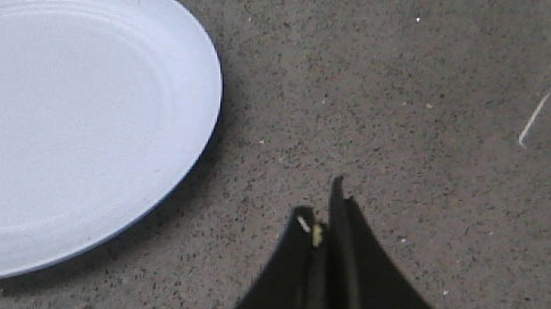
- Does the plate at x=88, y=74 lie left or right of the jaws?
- Left.
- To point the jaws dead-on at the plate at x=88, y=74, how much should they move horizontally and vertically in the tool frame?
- Left by 15 centimeters, then down by 4 centimeters.
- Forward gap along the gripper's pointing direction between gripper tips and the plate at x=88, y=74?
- 25 centimeters.
